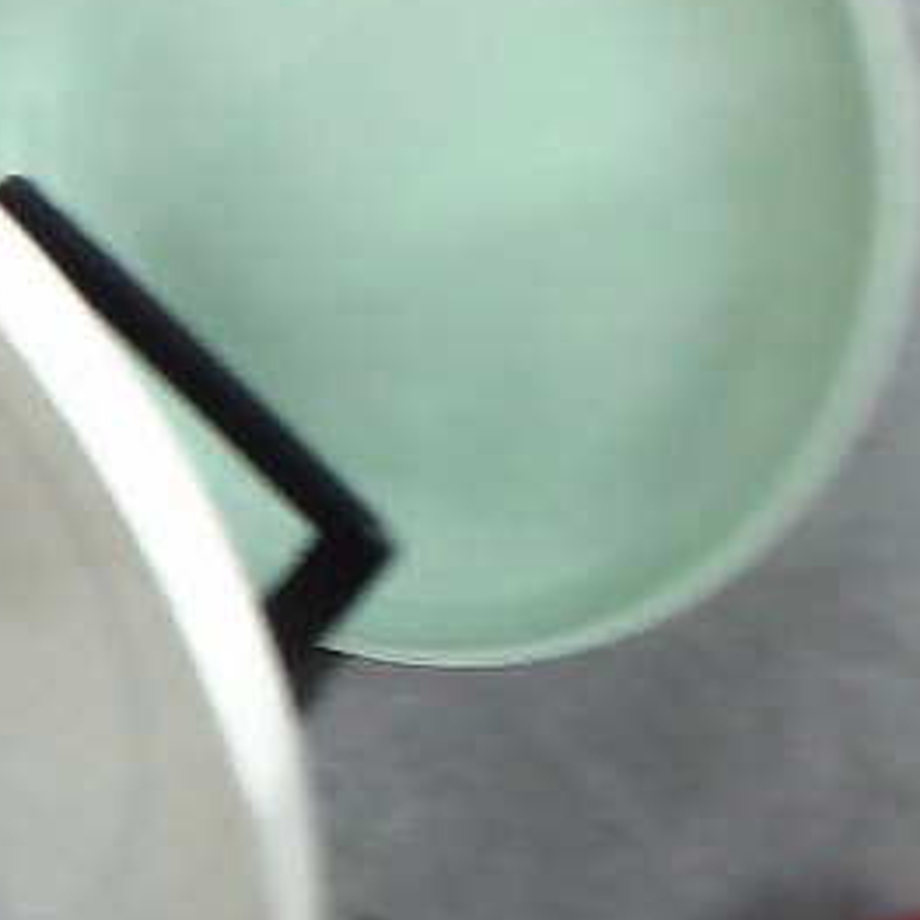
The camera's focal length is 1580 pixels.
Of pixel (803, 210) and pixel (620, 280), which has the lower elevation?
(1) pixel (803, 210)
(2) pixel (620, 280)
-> 2
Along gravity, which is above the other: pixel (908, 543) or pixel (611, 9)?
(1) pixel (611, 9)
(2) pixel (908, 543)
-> 1
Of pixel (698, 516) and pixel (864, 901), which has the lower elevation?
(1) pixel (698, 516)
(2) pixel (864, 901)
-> 2
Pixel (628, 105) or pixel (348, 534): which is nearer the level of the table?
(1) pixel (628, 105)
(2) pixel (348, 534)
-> 2
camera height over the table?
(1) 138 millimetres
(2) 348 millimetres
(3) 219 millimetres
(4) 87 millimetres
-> 2
